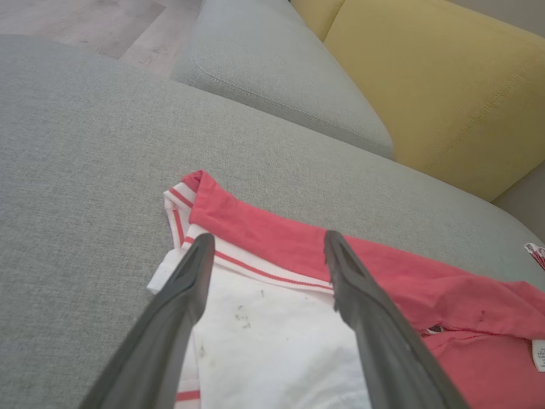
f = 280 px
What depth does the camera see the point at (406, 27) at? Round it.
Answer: 89 cm
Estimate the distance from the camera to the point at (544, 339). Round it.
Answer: 27 cm
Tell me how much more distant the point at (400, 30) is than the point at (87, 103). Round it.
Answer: 65 cm
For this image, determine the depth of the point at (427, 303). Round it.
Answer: 22 cm
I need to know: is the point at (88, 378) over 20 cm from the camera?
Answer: nope
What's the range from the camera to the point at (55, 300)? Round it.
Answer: 14 cm
